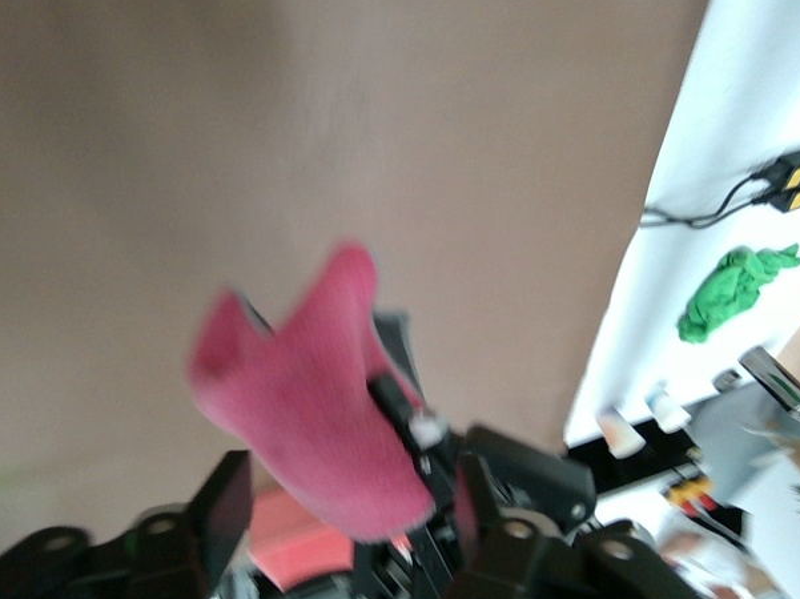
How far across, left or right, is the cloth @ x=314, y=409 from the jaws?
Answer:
left: 0.8 in
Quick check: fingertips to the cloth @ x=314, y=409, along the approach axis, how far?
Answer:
~2.0 in
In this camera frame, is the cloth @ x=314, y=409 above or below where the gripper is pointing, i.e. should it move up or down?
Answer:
up
